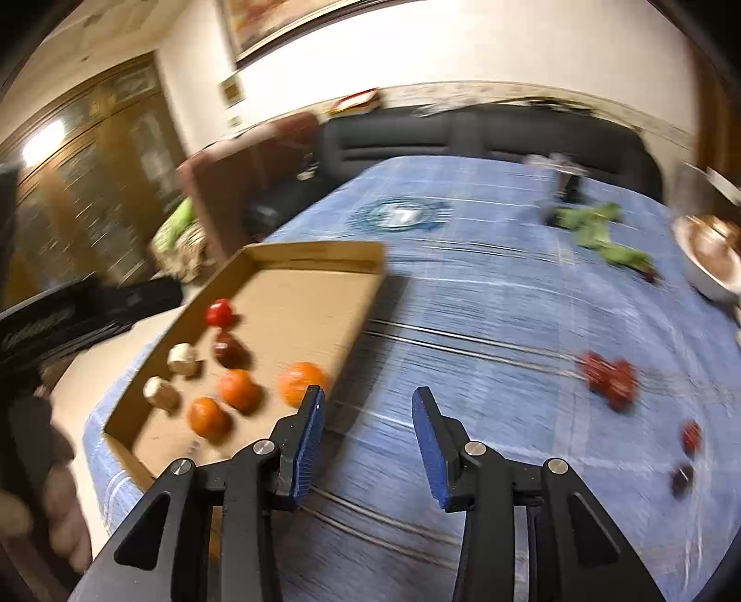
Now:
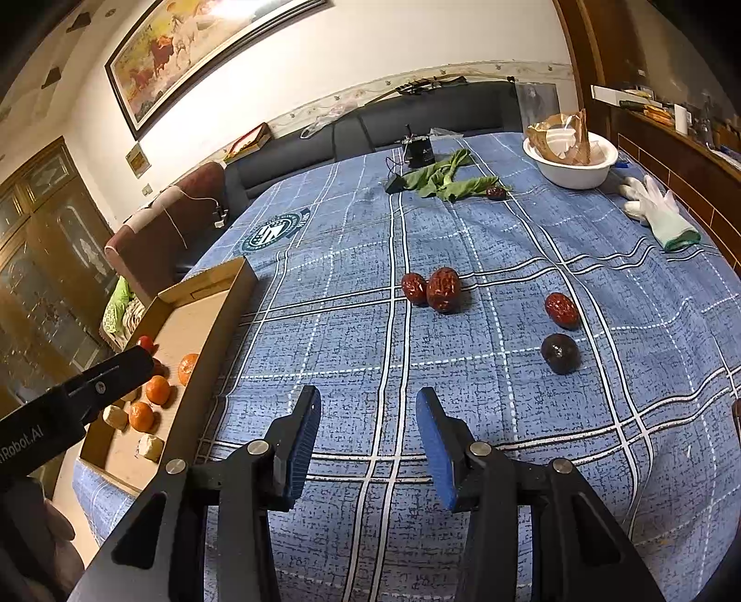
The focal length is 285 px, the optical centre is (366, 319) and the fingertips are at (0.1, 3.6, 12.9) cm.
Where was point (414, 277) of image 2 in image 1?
[598, 358]
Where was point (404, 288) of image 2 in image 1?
[584, 365]
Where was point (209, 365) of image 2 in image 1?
[328, 382]
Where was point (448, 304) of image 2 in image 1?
[622, 402]
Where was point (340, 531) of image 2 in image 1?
out of view
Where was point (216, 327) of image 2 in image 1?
[347, 333]
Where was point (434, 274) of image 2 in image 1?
[617, 362]
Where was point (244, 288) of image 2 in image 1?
[377, 283]
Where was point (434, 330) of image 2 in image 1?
[606, 427]
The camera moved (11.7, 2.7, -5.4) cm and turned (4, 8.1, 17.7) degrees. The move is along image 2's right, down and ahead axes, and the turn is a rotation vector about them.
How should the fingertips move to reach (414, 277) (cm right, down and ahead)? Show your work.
Same point in image 1: (598, 358)
Lens distortion: too large to triangulate
Depth ≈ 23.7 cm
Right of the camera = (x - centre x) × depth / focal length = (414 - 366) × 23.7 / 285 = 4.0 cm
Down from the camera = (y - centre y) × depth / focal length = (277 - 319) × 23.7 / 285 = -3.5 cm
Offset = (right, down, depth) - fingertips = (4.0, -3.5, 23.7) - (0.1, 3.6, 12.9) = (3.9, -7.1, 10.8) cm
Between the fingers? no
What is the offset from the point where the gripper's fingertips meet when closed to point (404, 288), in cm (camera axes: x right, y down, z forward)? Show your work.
Same point in image 1: (584, 365)
Lens distortion: too large to triangulate
Depth ≈ 23.9 cm
Right of the camera = (x - centre x) × depth / focal length = (404 - 366) × 23.9 / 285 = 3.2 cm
Down from the camera = (y - centre y) × depth / focal length = (288 - 319) × 23.9 / 285 = -2.6 cm
Offset = (right, down, depth) - fingertips = (3.2, -2.6, 23.9) - (0.1, 3.6, 12.9) = (3.1, -6.2, 11.0) cm
Between the fingers? no
